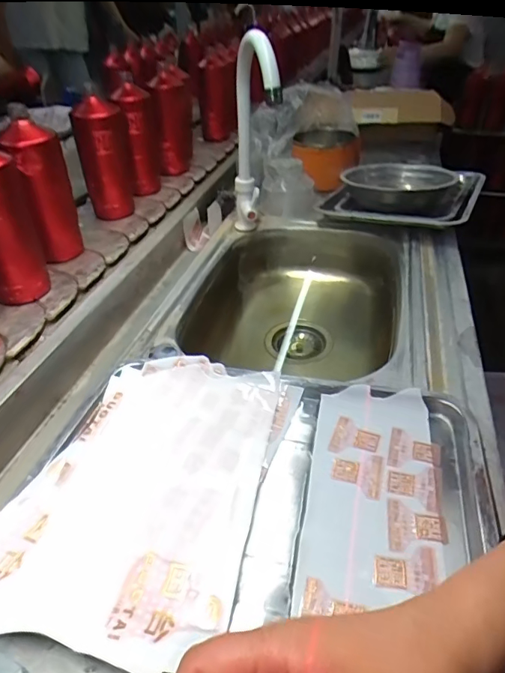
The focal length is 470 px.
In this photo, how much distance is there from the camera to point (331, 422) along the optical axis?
0.469 meters

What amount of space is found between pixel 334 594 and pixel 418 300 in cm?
42.0

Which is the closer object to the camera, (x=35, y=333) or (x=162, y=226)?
(x=35, y=333)

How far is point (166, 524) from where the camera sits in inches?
15.03

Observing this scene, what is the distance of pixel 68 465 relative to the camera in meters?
0.435

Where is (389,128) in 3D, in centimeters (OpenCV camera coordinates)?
(34.1, -51.8, 117.9)

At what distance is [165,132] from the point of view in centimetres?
97.1

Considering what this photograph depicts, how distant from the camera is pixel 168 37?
2.139 m

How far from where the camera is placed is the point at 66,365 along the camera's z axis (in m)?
0.569

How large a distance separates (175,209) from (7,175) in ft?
1.113

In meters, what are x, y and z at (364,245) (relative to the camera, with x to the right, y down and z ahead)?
(0.195, -0.159, 0.825)

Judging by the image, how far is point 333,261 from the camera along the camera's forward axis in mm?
880

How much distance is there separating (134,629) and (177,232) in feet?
2.100

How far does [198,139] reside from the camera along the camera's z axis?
1.258 meters

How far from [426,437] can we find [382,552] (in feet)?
0.419

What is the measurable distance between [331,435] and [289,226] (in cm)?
49.6

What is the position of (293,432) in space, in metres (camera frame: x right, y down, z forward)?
(0.040, 0.094, 0.462)

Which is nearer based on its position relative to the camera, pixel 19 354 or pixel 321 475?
pixel 321 475

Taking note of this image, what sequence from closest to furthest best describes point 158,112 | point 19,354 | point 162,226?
point 19,354
point 162,226
point 158,112

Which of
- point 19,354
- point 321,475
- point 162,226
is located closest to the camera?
point 321,475

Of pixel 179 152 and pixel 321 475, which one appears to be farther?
pixel 179 152

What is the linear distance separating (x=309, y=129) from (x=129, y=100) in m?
0.375

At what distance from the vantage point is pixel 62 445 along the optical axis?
0.450 metres
